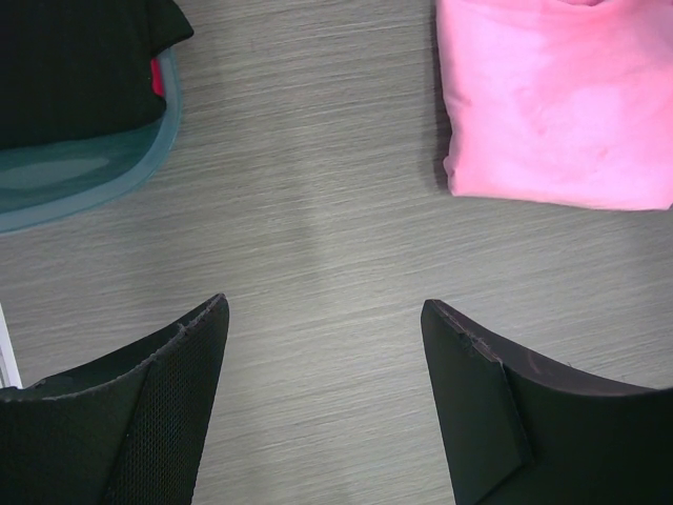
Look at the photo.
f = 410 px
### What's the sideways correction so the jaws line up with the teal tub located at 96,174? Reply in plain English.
Maybe 20.6 cm to the left.

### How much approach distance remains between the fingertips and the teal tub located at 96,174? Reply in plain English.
About 20.4 cm.

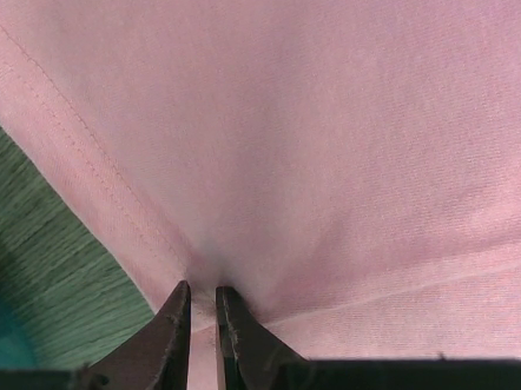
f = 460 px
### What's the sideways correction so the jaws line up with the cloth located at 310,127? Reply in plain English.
Maybe 2.7 cm to the right.

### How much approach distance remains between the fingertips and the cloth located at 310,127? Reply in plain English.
About 1.5 cm.

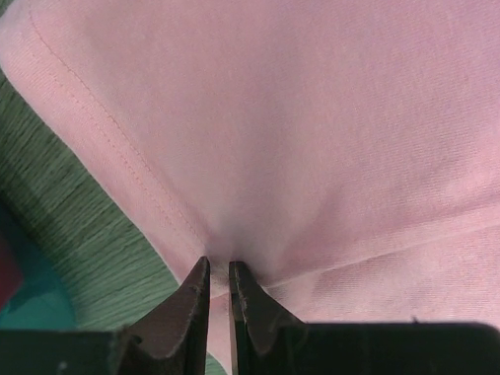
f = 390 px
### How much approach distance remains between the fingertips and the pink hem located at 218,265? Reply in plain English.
About 0.6 cm.

